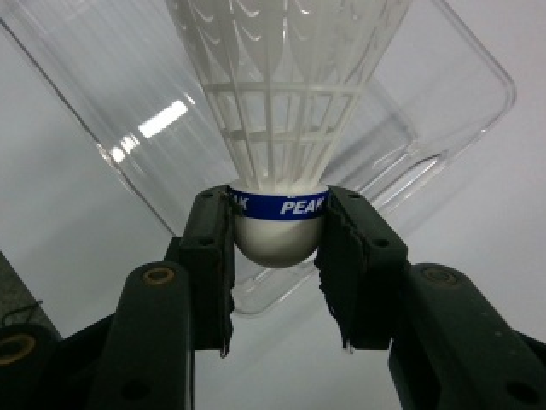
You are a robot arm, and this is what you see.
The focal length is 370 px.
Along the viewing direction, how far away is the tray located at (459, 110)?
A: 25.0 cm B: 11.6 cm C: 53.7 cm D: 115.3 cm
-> A
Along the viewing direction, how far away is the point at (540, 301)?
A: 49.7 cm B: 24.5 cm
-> B
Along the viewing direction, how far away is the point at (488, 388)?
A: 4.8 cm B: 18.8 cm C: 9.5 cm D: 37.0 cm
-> A
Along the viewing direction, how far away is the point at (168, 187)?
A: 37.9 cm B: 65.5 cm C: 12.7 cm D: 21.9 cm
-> D
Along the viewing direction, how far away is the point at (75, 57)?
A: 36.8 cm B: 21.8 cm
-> B
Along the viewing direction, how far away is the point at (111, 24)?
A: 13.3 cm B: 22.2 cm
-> B
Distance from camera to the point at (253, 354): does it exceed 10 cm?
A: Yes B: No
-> A
